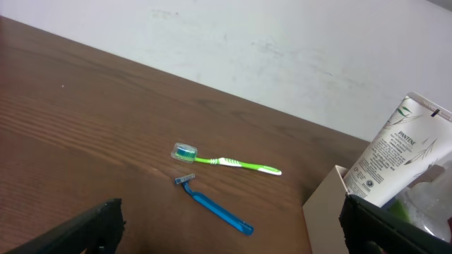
What's the spacing between the jaw tips and the white tube?
=> approximately 9.1 inches
if the hand moves 4.4 inches straight ahead, does it still fall short of the green toothbrush
True or false?
=> true
What vertical jog, in the gripper frame, puts the fingertips in line with the blue razor?
=> 6.1 inches down
how much further does the gripper need to advance to be level with the blue razor
=> approximately 5.1 inches
Need the left-right offset of the green toothbrush wrt the fingertips.
=> 2.5 inches to the left
Operator check: the blue razor left or right of TCP?
=> right
